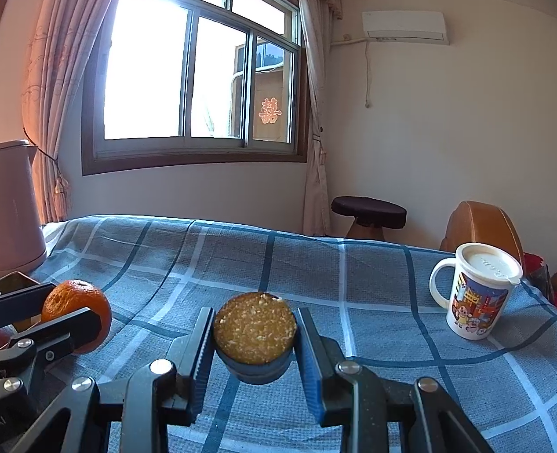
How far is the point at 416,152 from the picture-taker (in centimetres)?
207.5

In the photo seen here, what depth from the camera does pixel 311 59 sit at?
198.5 centimetres

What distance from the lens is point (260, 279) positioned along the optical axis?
355mm

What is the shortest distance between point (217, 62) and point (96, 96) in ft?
2.899

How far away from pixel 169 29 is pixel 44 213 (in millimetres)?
1205

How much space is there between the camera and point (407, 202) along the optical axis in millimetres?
2201

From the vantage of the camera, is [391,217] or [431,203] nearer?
[391,217]

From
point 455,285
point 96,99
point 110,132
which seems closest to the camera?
point 455,285

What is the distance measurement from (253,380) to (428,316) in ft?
1.005

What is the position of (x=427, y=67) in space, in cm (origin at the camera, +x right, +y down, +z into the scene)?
(133.9, -141.0, 181.3)

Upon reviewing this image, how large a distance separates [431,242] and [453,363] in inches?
88.07

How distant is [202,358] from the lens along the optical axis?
8.1cm

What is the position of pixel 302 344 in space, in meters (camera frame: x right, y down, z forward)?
(0.010, 0.044, 0.094)

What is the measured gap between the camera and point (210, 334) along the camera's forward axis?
0.328ft

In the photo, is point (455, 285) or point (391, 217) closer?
point (455, 285)

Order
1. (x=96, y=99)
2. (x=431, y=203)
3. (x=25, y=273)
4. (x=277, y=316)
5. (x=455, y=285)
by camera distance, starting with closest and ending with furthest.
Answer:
(x=277, y=316) < (x=455, y=285) < (x=25, y=273) < (x=96, y=99) < (x=431, y=203)

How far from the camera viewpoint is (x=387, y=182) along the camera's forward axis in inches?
89.89

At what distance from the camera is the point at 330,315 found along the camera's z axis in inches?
12.24

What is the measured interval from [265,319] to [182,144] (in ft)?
4.955

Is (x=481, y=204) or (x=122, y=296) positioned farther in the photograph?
(x=481, y=204)

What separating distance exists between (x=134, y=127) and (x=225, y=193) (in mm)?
720

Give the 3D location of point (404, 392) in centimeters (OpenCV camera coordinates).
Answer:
(4.2, 5.1, 6.7)

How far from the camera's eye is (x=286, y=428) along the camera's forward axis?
0.157 metres
